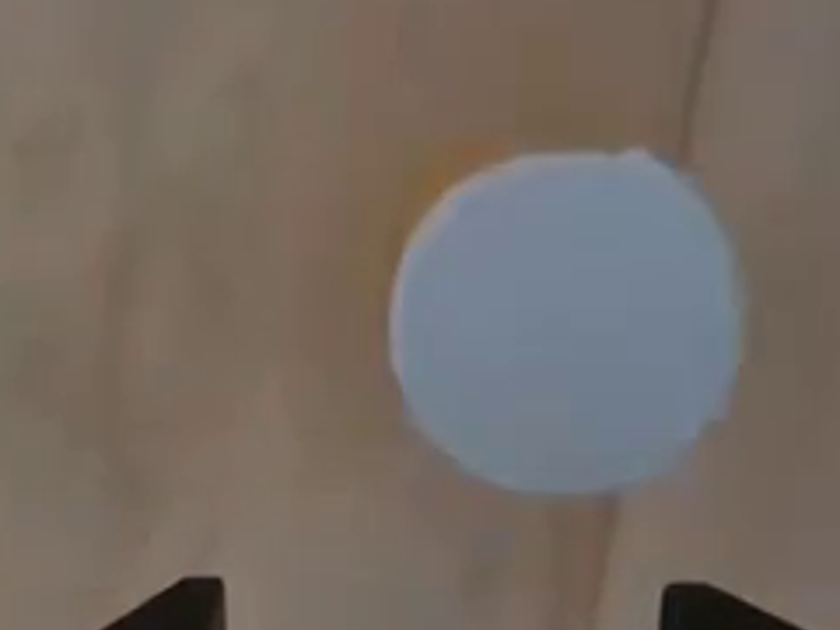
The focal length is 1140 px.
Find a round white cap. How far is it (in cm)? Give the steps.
Pixel: (565, 316)
Edge pixels: (390, 322), (743, 322)
Apparent size = 743 - 390 = 353 px
Actual size: about 2.7 cm
Distance = focal length * actual size / apparent size = 1140 * 2.7 / 353 = 8.7 cm
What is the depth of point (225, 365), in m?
0.150
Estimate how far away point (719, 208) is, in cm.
14.4
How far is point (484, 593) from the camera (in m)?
0.160
